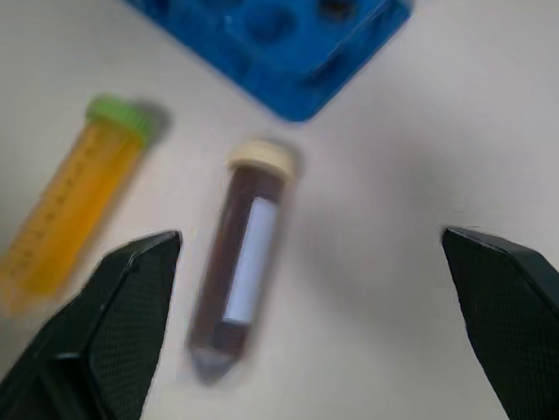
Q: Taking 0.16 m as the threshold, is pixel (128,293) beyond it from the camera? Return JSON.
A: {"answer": false}
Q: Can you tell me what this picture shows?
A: Two dark gripper fingers are over a pale surface with two capped tubes, one orange-yellow and one dark brown, and part of a blue object with round holes.
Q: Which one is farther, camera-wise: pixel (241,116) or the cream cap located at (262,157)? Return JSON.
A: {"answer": "pixel (241,116)"}
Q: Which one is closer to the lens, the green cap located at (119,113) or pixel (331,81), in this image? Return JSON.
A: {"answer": "green cap located at (119,113)"}
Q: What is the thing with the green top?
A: It is a capped plastic tube filled with orange-yellow liquid.
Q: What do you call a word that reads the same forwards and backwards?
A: A palindrome
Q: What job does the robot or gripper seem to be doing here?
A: Handling capped sample tubes
